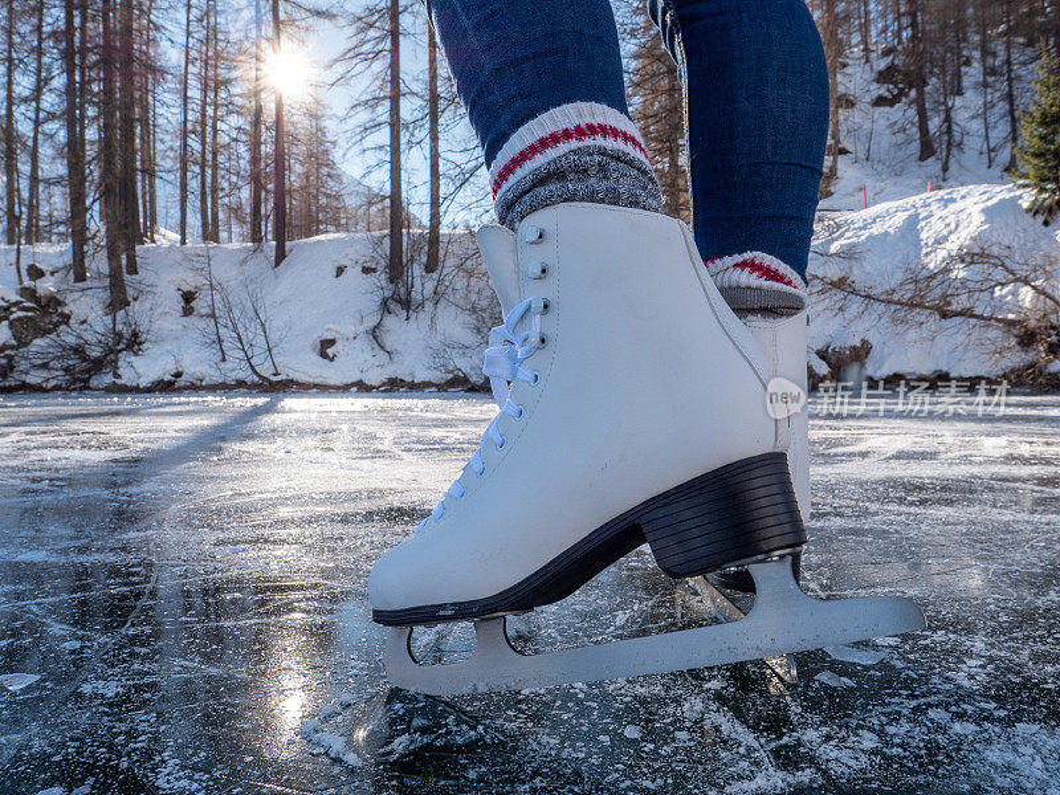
Comparing the white ice skate at x=611, y=467 with the surface at x=712, y=229, the nearer to the camera is the white ice skate at x=611, y=467.
From the viewpoint of this photo, the gray knit wool sock at x=574, y=163 is 490 mm away.
The depth of the skate blade at x=663, y=652 is 439 mm.
The straight-line distance between the sock cuff at x=563, y=141 and the white ice skate at x=611, y=467 is 177 mm.
From the lens, the white shoelace is about 539 mm away.
A straight line from the skate blade at x=663, y=652 to the gray knit wool sock at x=574, y=163 would be 259 mm long.
In camera coordinates, the sock cuff at x=563, y=141 has a depth of 488 mm.
